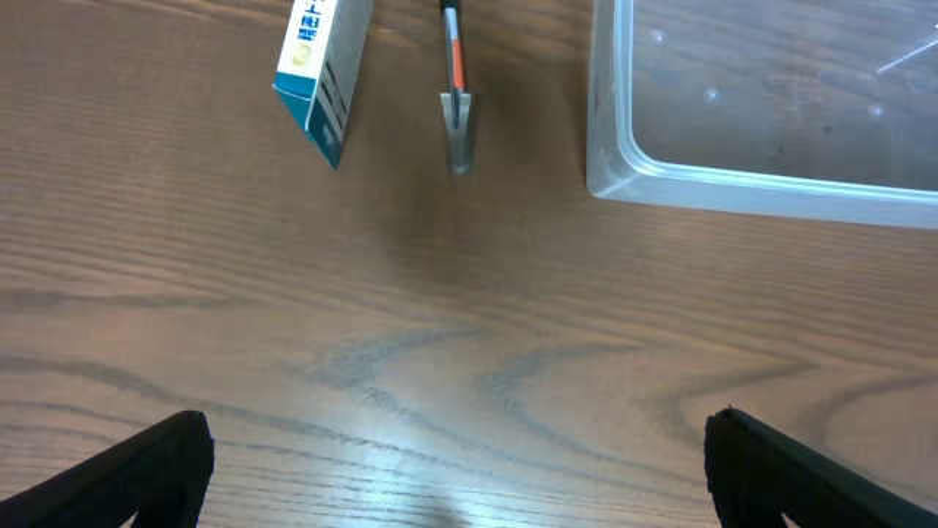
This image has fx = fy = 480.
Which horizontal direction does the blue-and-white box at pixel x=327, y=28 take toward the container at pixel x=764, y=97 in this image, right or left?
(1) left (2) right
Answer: (2)
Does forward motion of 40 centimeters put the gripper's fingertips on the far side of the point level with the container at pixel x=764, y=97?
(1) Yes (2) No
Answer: (1)
